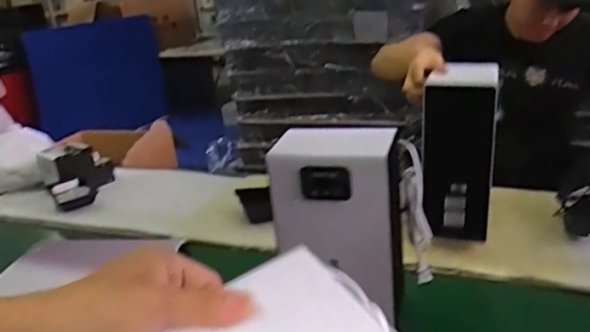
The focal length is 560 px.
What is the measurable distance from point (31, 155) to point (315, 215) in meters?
1.30

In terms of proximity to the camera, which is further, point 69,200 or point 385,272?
point 69,200

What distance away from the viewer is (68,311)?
0.33 m

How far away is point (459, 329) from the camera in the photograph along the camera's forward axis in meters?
0.94

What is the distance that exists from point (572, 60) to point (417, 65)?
59.6cm

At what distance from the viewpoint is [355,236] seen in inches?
38.09

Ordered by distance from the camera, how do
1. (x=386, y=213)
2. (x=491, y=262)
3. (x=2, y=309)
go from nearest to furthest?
(x=2, y=309) < (x=386, y=213) < (x=491, y=262)

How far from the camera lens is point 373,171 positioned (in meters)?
0.91

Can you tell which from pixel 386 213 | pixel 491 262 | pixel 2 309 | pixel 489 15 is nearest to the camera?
pixel 2 309

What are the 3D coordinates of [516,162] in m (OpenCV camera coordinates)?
(0.628, -0.011, 1.598)

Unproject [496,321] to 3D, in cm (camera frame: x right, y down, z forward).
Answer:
(33.4, 25.7, 93.1)

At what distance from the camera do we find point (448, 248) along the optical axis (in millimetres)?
1220

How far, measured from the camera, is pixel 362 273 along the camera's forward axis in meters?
0.98

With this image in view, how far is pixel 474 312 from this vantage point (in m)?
0.96

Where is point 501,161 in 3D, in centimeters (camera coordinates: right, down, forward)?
(59.2, -1.3, 161.3)

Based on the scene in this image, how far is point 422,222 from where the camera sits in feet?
3.41

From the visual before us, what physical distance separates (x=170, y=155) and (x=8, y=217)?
2.272 feet

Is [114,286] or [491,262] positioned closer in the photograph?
[114,286]

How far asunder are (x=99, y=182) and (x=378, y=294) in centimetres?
113.9

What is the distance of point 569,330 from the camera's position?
91.0 cm

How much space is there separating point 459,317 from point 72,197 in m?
1.25

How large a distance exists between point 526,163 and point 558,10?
434 millimetres

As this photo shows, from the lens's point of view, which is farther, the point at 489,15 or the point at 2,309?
the point at 489,15
